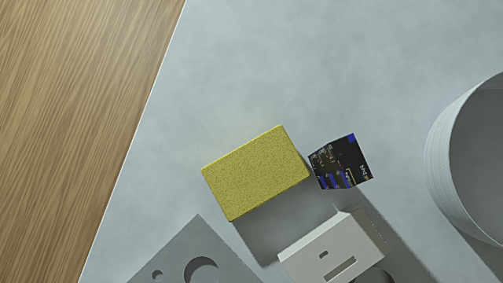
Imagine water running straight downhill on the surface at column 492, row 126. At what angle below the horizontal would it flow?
~0 deg
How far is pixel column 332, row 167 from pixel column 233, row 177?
~13 cm
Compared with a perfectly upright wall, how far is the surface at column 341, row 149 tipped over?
~90 deg
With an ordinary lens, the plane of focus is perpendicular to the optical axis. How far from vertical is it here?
~83 deg
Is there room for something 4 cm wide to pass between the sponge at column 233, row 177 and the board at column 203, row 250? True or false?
false
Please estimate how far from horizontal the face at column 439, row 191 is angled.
~84 deg
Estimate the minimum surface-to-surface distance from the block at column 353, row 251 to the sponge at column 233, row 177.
~6 cm
